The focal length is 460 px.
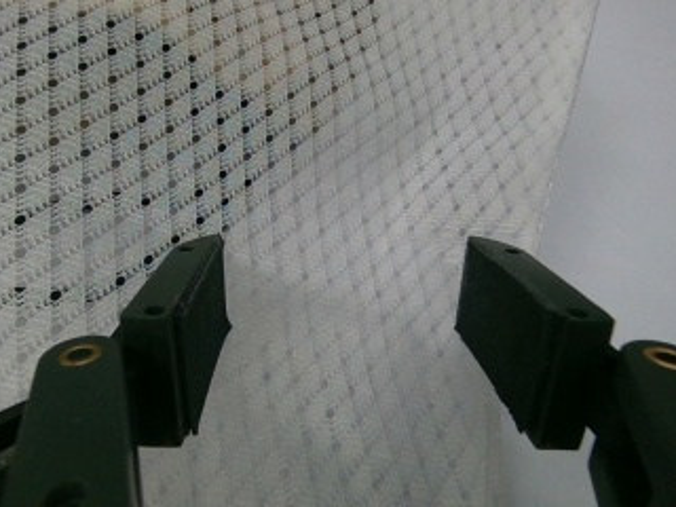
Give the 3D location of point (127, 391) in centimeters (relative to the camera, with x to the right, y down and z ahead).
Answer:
(-2.8, 1.9, 5.9)

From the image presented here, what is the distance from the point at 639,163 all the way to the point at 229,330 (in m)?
0.166

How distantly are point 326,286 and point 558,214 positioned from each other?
86mm

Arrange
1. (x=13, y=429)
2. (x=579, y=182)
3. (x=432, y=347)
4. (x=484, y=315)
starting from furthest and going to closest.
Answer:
(x=579, y=182), (x=432, y=347), (x=484, y=315), (x=13, y=429)

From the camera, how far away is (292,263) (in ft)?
0.465

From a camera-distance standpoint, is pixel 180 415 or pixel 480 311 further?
pixel 480 311

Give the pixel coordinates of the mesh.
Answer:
(176, 127)

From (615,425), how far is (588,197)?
12.2 cm

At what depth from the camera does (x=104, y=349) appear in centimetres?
6.5

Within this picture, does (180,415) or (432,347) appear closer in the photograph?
(180,415)

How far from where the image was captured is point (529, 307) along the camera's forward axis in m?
0.076

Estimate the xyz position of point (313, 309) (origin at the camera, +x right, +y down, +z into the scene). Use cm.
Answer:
(-0.7, 1.6, 13.4)

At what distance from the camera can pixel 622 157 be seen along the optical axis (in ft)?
0.603

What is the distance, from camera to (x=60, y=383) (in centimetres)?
5.7

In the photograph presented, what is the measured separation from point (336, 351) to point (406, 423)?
0.085ft

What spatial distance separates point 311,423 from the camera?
0.379 feet

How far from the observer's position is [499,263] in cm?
8.8

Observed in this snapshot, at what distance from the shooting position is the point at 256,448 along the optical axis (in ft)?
0.363
